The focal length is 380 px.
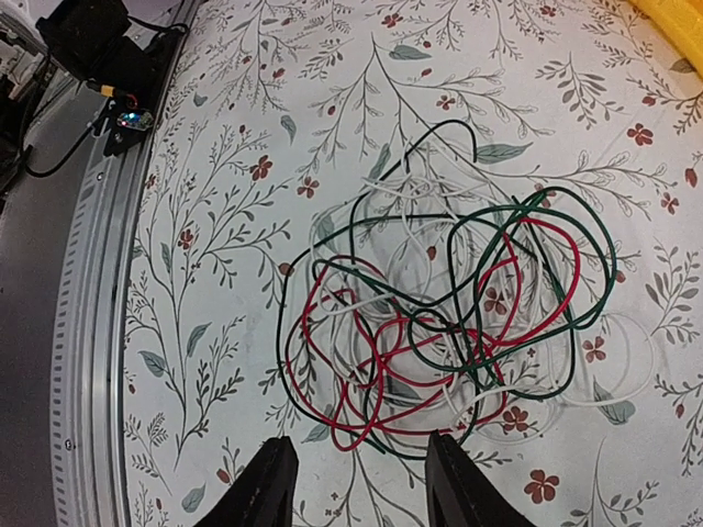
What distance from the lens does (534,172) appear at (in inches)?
7.26

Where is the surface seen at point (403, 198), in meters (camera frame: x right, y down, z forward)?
(0.028, -0.035, 0.207)

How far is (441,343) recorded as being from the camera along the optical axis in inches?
6.89

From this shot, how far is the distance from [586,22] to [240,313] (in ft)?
1.050

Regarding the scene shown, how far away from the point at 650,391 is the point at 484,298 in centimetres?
9.8

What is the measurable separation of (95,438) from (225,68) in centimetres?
35.8

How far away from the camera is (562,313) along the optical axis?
0.517 feet

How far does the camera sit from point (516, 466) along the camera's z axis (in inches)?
5.64

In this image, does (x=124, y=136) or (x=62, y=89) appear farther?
(x=62, y=89)

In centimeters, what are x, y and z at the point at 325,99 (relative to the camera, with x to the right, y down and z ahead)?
(-2.0, -11.8, 25.5)

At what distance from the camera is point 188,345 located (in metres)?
0.228

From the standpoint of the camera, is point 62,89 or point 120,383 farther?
point 62,89

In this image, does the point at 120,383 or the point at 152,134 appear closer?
the point at 120,383

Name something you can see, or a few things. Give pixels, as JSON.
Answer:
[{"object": "red strand", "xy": [342, 443]}, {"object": "cables", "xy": [439, 331]}]

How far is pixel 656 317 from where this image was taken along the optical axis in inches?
5.47

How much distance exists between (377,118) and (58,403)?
14.87 inches

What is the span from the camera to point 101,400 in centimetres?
24.4

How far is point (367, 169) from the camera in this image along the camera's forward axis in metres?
0.222
